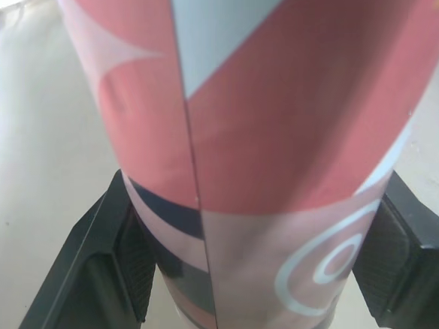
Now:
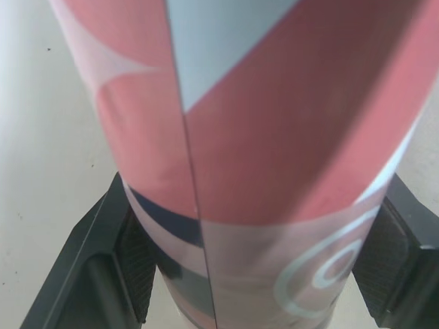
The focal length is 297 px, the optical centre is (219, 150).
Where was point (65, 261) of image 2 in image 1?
on the gripper
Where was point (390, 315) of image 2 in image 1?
on the gripper
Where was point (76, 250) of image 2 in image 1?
on the gripper
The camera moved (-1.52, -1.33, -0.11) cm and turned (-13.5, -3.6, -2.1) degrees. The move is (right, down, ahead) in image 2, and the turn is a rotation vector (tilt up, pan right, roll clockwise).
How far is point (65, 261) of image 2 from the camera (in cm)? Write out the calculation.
Match in image 1: it moves with the camera, so can't triangulate
Depth by eye ≈ 6.0 cm
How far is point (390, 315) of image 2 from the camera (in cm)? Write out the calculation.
Match in image 1: it moves with the camera, so can't triangulate
Depth by eye ≈ 6.4 cm
